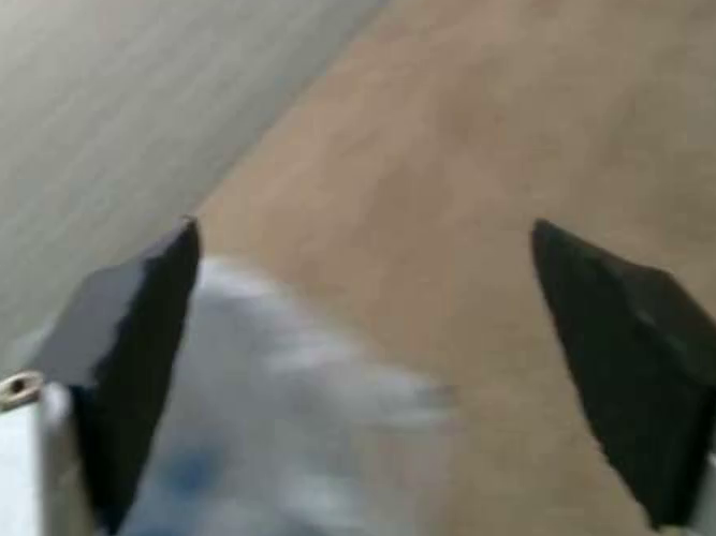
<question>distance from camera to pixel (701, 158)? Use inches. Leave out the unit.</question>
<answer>22.9</answer>
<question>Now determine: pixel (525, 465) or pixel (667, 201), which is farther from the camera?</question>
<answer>pixel (667, 201)</answer>
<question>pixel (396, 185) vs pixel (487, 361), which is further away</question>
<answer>pixel (396, 185)</answer>
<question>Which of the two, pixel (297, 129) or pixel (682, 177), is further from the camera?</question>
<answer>pixel (297, 129)</answer>
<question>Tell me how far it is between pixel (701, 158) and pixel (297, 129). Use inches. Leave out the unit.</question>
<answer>22.0</answer>
